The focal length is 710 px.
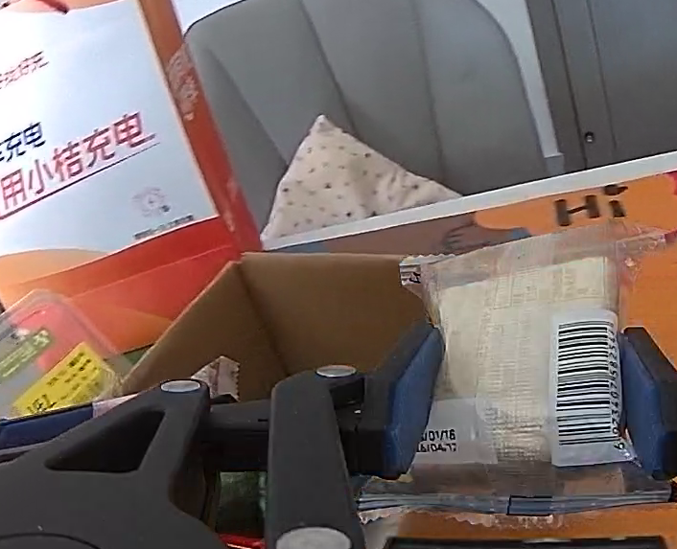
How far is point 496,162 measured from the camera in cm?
96.3

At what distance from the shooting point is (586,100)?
6.144ft

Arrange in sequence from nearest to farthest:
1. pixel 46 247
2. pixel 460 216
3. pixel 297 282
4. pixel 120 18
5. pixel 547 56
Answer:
pixel 297 282, pixel 120 18, pixel 46 247, pixel 460 216, pixel 547 56

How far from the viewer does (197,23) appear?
915 mm

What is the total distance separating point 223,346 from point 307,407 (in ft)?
0.884

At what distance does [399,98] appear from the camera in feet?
3.182

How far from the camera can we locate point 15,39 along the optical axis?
42.9 cm

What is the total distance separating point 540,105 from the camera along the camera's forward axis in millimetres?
1910

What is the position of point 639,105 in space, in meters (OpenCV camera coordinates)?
(0.837, -0.470, 1.844)

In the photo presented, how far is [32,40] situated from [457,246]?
13.11 inches

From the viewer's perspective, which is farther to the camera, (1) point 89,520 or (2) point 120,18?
(2) point 120,18

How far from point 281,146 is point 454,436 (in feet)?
2.751

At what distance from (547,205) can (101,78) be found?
331 mm

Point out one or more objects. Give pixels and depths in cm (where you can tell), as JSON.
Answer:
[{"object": "clear-wrapped pale snack", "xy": [525, 332]}, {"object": "box", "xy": [315, 304], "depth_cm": 35.3}]

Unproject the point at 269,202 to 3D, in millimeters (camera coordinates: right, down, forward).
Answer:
(-90, -90, 923)

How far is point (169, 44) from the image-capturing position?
474 millimetres

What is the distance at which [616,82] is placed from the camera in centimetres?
182.3

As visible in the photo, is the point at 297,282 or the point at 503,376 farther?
the point at 297,282
